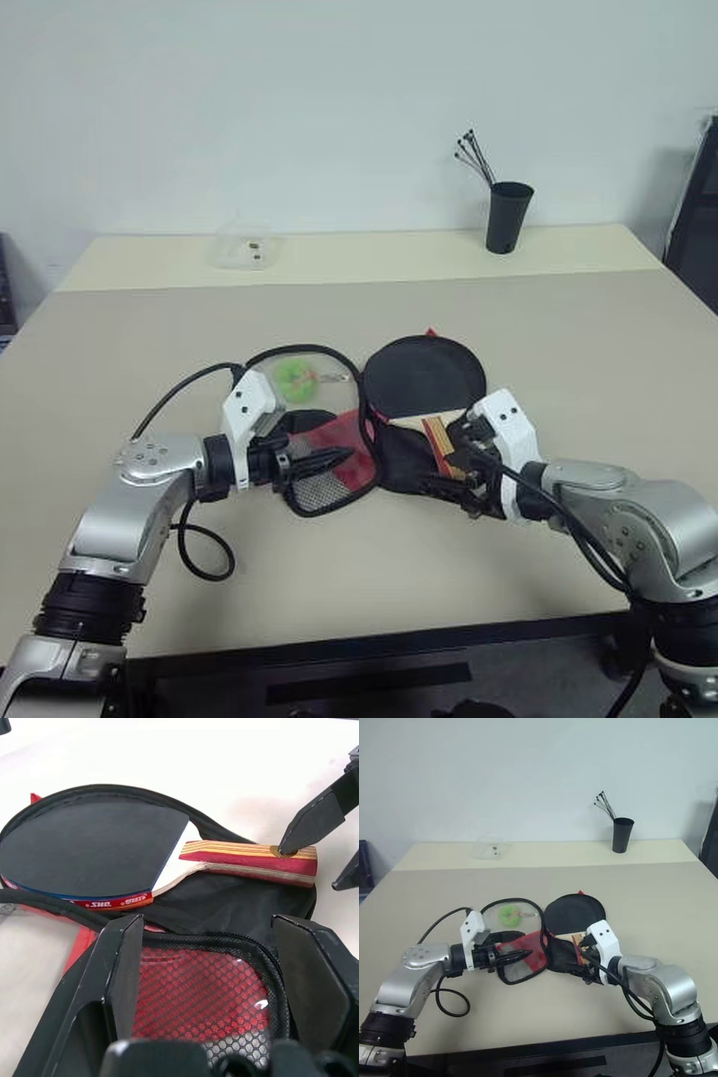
How far does the table tennis paddle located at (x=87, y=846) lie from the point of view of this shot? Reply in plain English. Along the camera's viewing axis, the table tennis paddle located at (x=87, y=846) is 23.2 cm out.
i need the depth for point (x=218, y=831)
Reply in plain English. From the viewpoint of this photo, point (x=218, y=831) is 26.9 cm away.
10 cm: is point (x=336, y=1037) farther than that from the camera? (yes/no) no
Is point (x=315, y=898) farther from the camera than point (x=336, y=886)? (yes/no) yes
